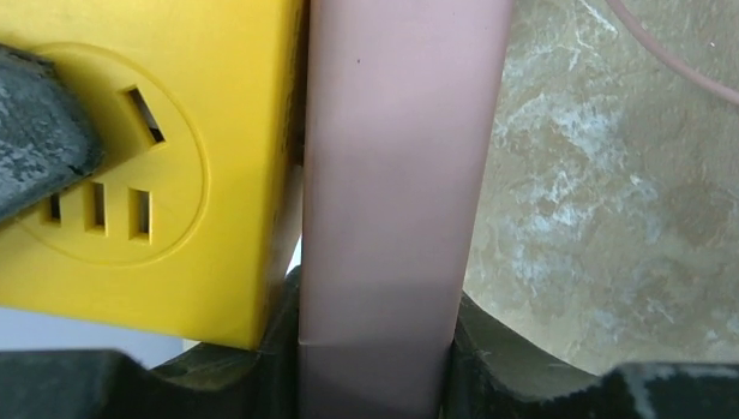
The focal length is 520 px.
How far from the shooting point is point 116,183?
0.068 m

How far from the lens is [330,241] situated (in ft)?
0.265

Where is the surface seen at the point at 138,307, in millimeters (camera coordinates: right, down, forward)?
(-34, 14, 77)

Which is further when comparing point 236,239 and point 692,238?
point 692,238

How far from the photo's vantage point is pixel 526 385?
65mm

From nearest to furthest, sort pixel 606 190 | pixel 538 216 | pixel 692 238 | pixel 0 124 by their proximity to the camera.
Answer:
pixel 0 124 → pixel 692 238 → pixel 606 190 → pixel 538 216

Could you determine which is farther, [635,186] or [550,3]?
[550,3]

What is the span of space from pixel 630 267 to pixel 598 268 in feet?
0.038

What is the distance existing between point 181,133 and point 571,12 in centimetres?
16.1

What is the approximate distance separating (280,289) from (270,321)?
10 millimetres

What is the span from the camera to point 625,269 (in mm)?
167

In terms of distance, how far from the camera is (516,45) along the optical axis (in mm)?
201

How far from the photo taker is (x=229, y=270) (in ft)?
0.243

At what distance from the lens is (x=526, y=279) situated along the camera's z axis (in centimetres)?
20.2

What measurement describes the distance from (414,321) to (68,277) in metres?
0.053

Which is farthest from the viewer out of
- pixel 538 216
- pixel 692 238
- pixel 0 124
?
pixel 538 216

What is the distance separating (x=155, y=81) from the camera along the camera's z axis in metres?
0.063

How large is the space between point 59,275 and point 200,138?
0.031 meters

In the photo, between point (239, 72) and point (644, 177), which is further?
point (644, 177)

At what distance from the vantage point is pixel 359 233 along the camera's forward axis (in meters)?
0.080

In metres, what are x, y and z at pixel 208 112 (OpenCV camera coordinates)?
(-0.020, -0.012, 0.064)

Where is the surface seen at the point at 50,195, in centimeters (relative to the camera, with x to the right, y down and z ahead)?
(-4.2, -0.2, 7.0)
